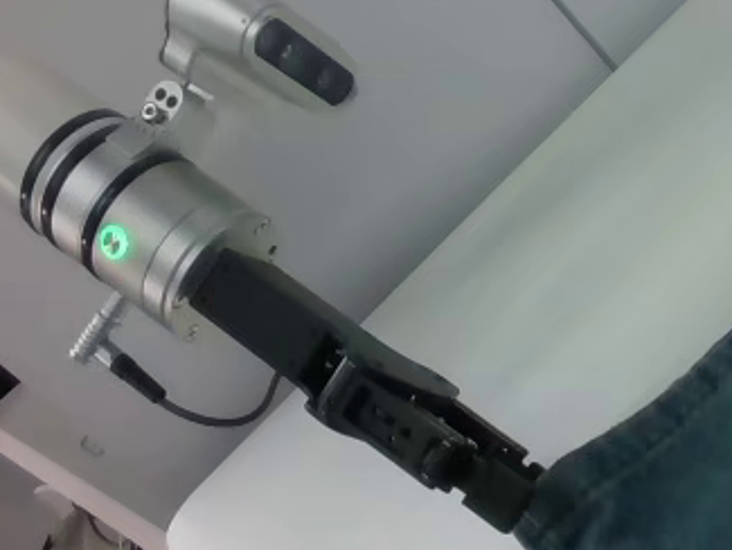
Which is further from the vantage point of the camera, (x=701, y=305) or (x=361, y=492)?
(x=361, y=492)

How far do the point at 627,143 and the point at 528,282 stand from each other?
0.107 metres

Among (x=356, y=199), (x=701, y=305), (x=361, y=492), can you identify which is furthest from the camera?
(x=356, y=199)

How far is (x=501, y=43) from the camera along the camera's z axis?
849 mm

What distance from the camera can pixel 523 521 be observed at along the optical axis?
0.527 m

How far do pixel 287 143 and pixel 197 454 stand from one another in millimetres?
201

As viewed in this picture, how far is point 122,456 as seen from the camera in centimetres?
86.0

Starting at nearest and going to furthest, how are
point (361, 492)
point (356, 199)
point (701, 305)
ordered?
point (701, 305)
point (361, 492)
point (356, 199)

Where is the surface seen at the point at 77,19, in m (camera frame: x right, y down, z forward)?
(-0.162, -0.146, 0.795)

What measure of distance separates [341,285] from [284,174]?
0.263 feet

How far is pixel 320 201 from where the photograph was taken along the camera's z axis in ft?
2.796

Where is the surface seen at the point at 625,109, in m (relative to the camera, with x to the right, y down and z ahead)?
(0.153, -0.098, 0.794)

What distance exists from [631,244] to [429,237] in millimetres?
239

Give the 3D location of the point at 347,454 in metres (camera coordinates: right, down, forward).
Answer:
(-0.009, 0.093, 0.723)

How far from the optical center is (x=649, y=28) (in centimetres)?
86.6

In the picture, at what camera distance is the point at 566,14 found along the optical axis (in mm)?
853

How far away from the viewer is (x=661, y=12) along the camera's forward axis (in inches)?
34.03

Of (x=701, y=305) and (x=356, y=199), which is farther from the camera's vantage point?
(x=356, y=199)

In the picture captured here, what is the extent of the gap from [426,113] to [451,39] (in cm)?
4.9

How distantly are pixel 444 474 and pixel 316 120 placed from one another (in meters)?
0.396

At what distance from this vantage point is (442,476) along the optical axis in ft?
1.586

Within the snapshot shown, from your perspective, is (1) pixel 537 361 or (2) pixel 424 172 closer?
(1) pixel 537 361

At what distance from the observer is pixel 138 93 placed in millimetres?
811
